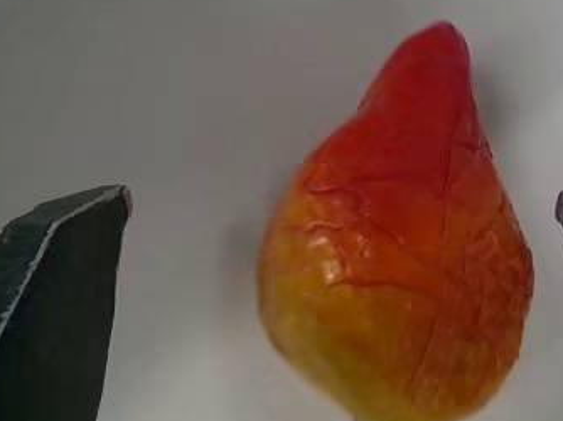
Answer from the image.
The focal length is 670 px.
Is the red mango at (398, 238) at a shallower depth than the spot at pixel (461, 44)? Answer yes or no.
yes
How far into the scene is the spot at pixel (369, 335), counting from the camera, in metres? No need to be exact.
about 0.10 m
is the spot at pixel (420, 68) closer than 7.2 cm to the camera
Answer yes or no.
no
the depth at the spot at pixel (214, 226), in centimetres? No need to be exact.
about 13 cm
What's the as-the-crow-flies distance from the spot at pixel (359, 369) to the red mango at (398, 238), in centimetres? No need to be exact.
about 2 cm
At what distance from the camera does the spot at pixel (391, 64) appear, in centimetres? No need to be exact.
about 12 cm
